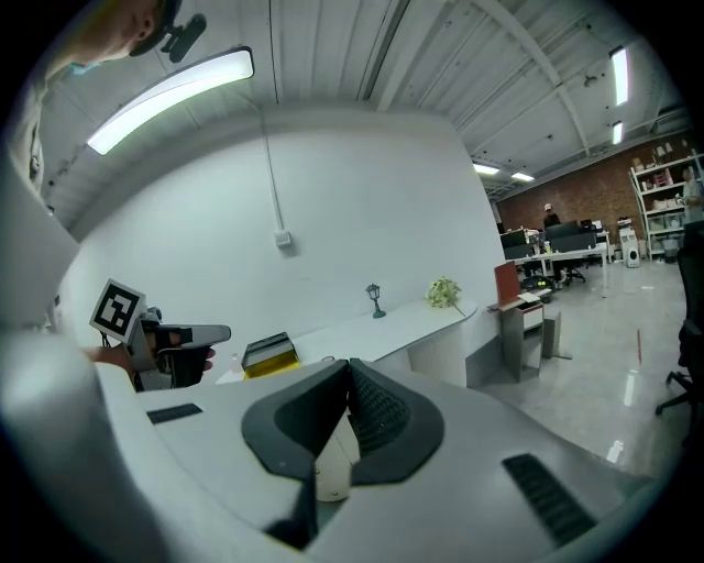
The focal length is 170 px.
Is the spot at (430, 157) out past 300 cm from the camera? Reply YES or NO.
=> NO
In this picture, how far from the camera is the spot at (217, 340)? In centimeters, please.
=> 21.7 cm
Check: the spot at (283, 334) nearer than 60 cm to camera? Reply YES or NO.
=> NO
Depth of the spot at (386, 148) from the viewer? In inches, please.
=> 46.0 in
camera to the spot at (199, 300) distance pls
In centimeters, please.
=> 80.4 cm
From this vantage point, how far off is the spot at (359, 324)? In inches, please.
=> 34.4 in
